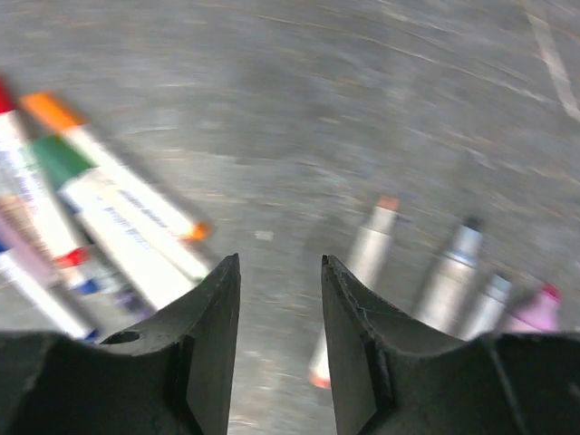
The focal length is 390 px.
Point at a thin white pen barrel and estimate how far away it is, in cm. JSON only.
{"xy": [59, 308], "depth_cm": 22.4}
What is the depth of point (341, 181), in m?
0.221
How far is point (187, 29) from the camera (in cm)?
22.0
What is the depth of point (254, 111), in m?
0.221
